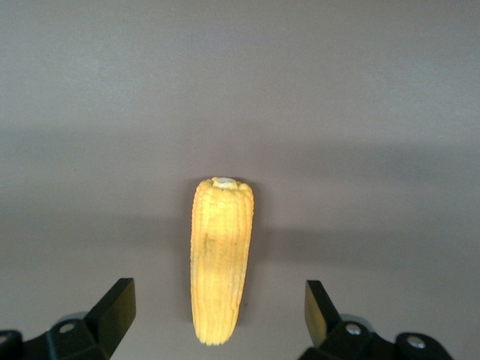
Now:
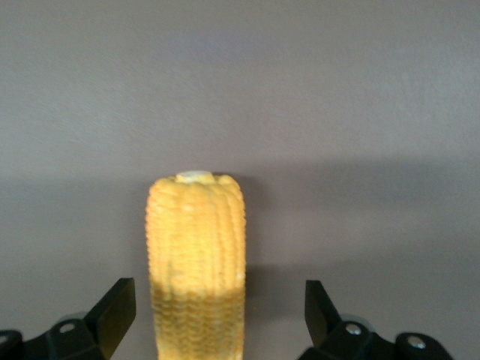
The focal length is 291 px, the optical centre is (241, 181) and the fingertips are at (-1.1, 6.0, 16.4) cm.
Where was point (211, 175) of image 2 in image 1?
[235, 183]
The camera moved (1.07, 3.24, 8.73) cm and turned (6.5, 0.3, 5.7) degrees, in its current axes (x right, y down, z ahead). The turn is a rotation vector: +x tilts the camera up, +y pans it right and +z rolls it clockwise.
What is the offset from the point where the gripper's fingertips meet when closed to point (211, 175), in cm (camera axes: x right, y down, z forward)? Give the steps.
In image 1: (235, 183)
Lens distortion: small
Corrected for the turn = (235, 183) rotated by (-6.5, -0.3, -5.7) degrees = (235, 217)
Parallax in y = 217 - 175 = 42 px
Pixels from centre = 217 - 181 = 36 px
Depth = (focal length * move down - pixels from centre * move ahead) / parallax = (291 * 3.24 - 36 * 8.73) / 42 = (942.84 - 314.28) / 42 = 628.56 / 42 = 15.0 cm
Right of the camera = (x - centre x) * depth / focal length = (211 - 241) * 15.0 / 291 = -1.5 cm
Down from the camera = (y - centre y) * depth / focal length = (175 - 181) * 15.0 / 291 = -0.3 cm
Offset = (right, down, depth) - fingertips = (-1.5, -0.3, 15.0) - (-1.1, 6.0, 16.4) = (-0.4, -6.3, -1.4) cm
Between the fingers? no
